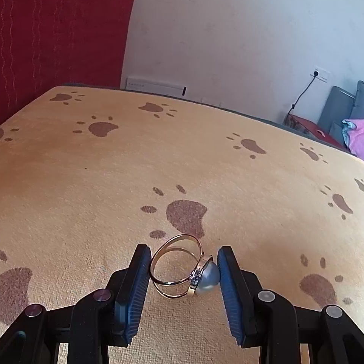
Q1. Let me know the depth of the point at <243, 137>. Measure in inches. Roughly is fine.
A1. 14 inches.

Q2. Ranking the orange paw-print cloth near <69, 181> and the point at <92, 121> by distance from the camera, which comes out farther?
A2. The point at <92, 121>.

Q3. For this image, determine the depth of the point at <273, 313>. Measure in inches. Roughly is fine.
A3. 3 inches.

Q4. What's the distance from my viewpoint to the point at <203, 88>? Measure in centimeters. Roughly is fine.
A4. 151 centimeters.

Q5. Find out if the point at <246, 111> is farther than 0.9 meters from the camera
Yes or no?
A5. Yes.

